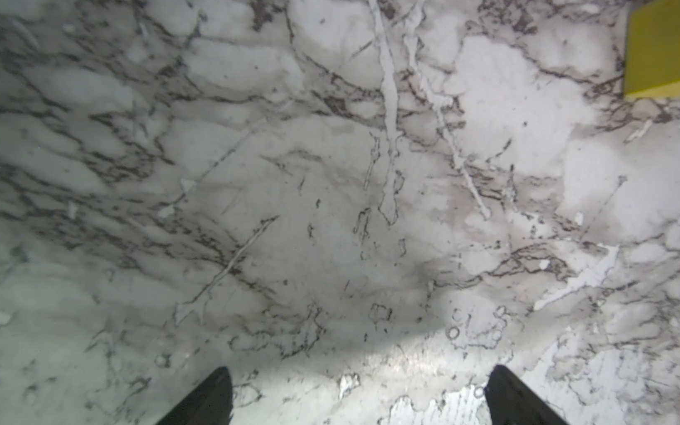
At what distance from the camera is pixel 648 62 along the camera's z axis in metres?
0.100

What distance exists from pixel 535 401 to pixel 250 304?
9.0 centimetres

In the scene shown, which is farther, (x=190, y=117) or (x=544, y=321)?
(x=544, y=321)

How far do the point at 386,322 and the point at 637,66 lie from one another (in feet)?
0.443

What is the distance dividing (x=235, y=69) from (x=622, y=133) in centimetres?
15.3

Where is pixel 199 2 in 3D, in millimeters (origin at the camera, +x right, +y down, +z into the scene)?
(-40, -56, 86)

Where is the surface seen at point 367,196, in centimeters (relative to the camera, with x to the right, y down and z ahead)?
(1.0, -0.5, 9.9)

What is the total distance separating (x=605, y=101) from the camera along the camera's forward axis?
0.109 metres

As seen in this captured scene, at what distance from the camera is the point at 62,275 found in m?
0.088

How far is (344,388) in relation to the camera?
105 millimetres

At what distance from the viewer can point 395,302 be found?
0.105m

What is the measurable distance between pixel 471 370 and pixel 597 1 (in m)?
0.145

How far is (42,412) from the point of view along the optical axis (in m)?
0.091

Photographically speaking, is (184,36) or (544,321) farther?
(544,321)

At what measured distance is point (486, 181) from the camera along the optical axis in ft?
0.343

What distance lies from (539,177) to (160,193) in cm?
13.6

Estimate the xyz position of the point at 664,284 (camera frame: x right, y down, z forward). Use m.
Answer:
(0.159, 0.033, 0.124)

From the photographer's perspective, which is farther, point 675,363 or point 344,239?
point 675,363

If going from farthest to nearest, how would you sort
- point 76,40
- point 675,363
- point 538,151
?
point 675,363 > point 538,151 > point 76,40

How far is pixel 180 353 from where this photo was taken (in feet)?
0.312

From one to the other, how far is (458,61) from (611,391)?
0.165 meters

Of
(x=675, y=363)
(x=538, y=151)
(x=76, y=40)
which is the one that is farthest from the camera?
(x=675, y=363)

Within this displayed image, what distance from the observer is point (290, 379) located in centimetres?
10.2
